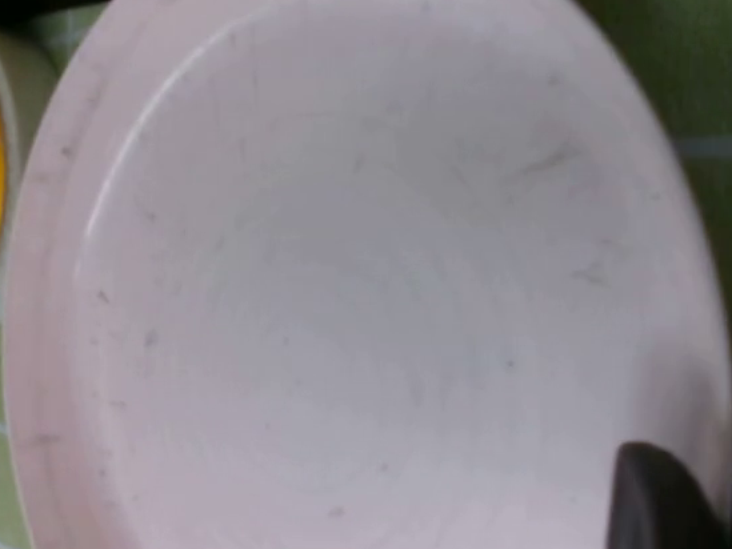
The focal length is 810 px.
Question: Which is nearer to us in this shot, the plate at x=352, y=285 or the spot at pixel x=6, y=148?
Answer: the plate at x=352, y=285

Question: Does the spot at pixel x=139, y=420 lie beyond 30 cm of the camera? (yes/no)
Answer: no

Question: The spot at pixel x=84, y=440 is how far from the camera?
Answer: 21.9 cm

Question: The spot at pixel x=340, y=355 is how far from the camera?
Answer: 17.9 cm

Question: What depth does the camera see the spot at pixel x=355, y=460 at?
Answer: 17.5 cm

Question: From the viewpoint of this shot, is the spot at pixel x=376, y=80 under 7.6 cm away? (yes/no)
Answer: no

